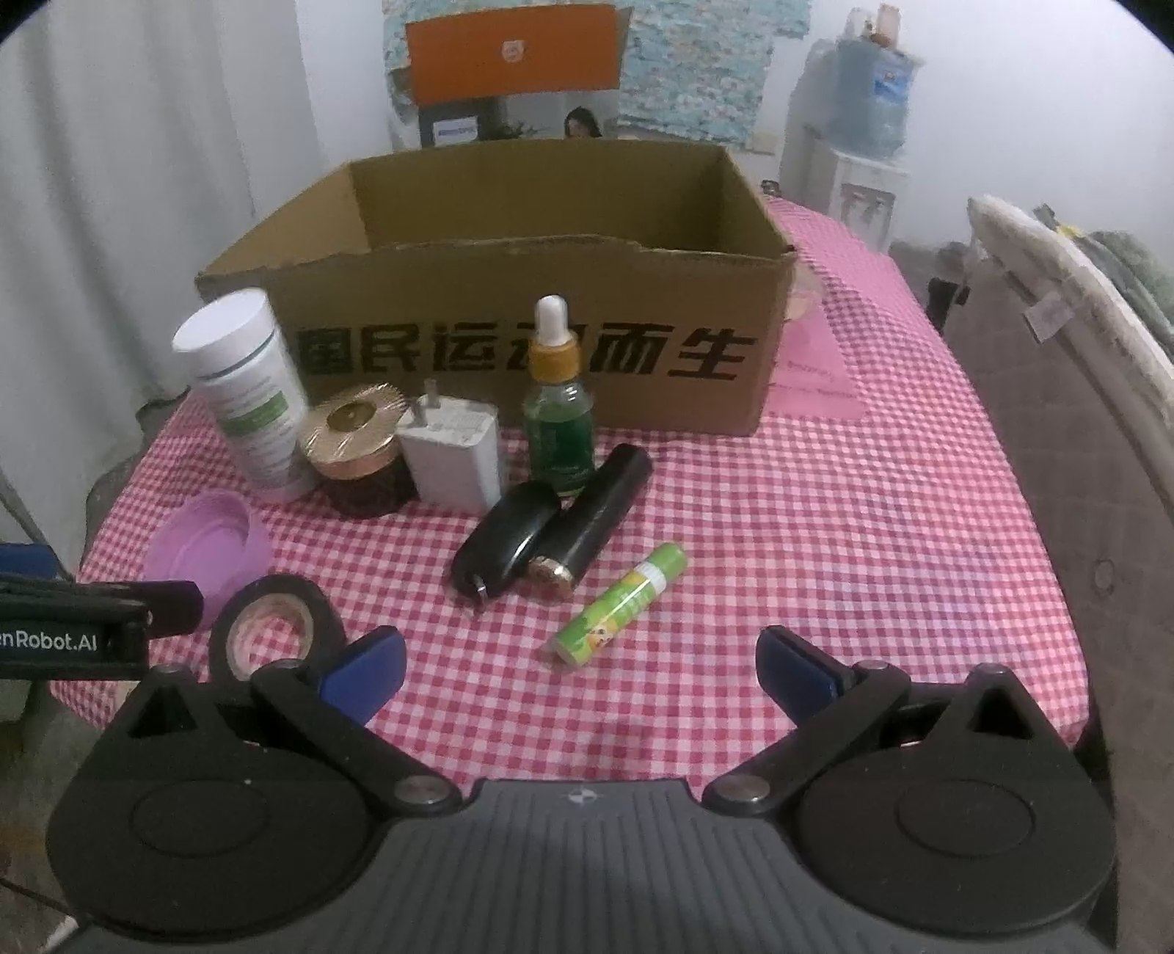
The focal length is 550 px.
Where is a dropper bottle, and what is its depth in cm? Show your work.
Position in the image: (560, 425)
Edge pixels: (526, 396), (589, 394)
Size in the image = sqrt((589 - 526)^2 + (396 - 394)^2) = 63 px
Real size: about 2.6 cm
Depth = focal length * real size / size in the image = 550 * 2.6 / 63 = 22.7 cm
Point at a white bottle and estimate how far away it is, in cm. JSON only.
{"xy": [230, 346], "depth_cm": 18.9}
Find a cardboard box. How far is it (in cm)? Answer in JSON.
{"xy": [405, 269], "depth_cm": 21.3}
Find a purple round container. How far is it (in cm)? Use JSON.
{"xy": [213, 541], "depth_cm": 23.8}
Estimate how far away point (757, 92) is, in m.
1.29
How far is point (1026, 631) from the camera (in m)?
0.20
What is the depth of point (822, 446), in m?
0.28
